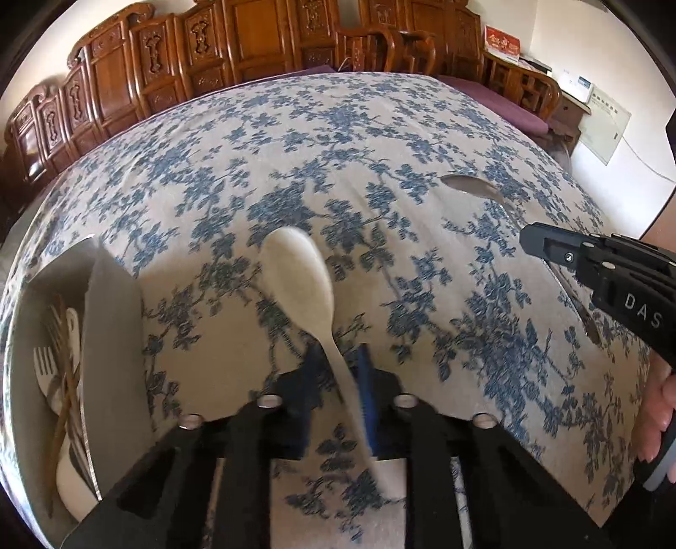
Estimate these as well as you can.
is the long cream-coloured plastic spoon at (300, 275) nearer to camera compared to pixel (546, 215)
yes

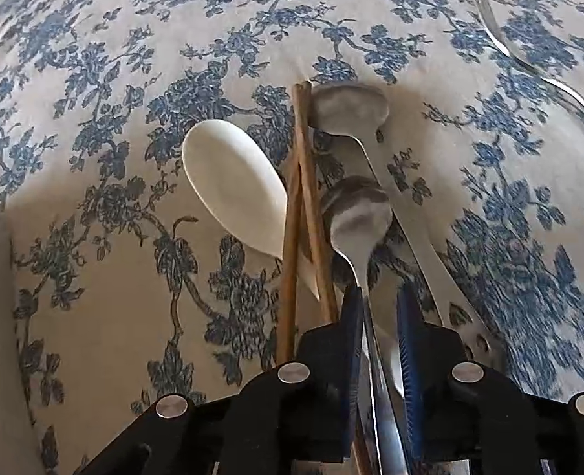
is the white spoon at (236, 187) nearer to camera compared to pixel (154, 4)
yes

